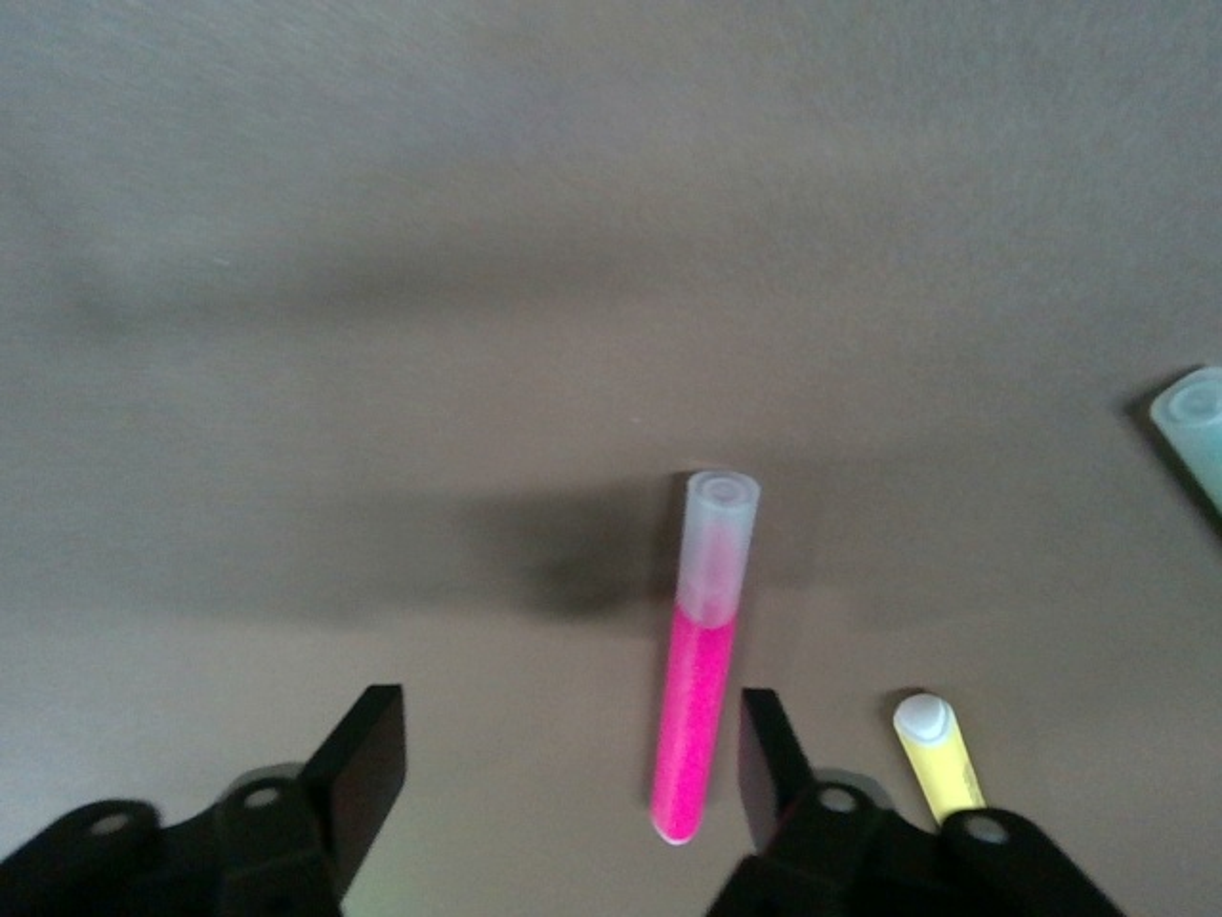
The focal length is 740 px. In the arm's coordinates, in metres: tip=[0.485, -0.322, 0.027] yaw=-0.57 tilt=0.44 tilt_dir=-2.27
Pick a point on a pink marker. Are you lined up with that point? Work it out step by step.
Pink marker: at (699, 667)
Spot straight below the gripper: (584, 634)
Error right in the image ≈ 0.030 m
Error up in the image ≈ -0.003 m
Image right, in the arm's axes = (cos(yaw), sin(yaw)) = (cos(-0.57), sin(-0.57)) = (0.842, -0.540)
Image up, in the arm's axes = (-sin(yaw), cos(yaw)) = (0.540, 0.842)
Move = error right × image right + error up × image up = 0.030 × (0.842, -0.540) + (-0.003) × (0.540, 0.842) = (0.024, -0.019) m
New position = tip + move = (0.485, -0.322) + (0.024, -0.019) = (0.509, -0.341) m
Length of the move = √(0.024² + (-0.019)²) = 0.031 m
Lined up (within 0.02 m)? 0.031 ≥ 0.02, so no
